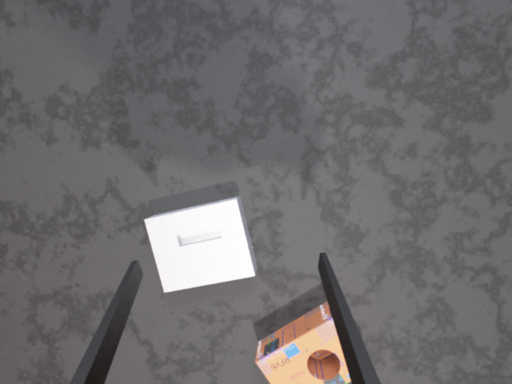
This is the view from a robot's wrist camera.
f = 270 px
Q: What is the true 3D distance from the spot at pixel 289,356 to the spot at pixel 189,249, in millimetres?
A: About 97mm
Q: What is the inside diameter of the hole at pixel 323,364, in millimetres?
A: About 22mm
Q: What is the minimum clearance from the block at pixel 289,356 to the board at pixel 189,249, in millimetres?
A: About 48mm
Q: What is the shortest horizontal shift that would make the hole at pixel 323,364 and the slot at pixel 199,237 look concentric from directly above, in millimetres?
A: About 117mm
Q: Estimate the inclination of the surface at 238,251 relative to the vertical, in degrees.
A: About 90 deg
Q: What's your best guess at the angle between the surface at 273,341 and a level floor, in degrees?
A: About 90 deg
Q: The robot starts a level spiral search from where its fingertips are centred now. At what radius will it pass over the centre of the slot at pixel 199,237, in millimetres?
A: About 29mm
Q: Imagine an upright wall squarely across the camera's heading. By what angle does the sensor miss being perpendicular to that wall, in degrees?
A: About 9 deg
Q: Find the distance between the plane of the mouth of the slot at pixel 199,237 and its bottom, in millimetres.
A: About 6mm
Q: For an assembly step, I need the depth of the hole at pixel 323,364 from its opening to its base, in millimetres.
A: About 19mm
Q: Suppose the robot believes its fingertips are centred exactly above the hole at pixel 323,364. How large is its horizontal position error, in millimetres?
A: About 96mm
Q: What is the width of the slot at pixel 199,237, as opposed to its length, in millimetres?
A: About 8mm
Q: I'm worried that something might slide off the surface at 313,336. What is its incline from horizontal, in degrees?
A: About 0 deg
